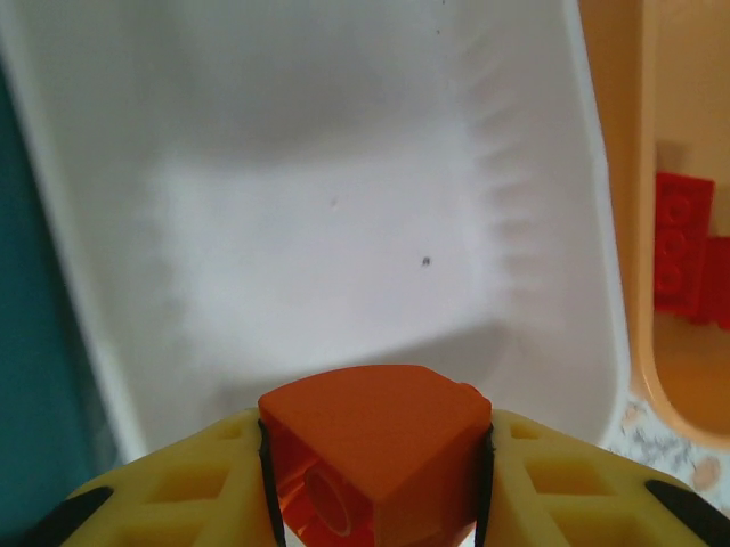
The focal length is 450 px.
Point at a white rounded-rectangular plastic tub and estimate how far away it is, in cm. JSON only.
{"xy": [294, 188], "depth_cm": 18.6}
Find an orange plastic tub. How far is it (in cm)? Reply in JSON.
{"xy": [667, 122], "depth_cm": 22.2}
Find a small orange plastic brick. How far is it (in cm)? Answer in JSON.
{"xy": [379, 445], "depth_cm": 7.3}
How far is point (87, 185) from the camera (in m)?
0.13
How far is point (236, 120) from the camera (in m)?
0.18
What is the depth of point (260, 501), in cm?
6.5
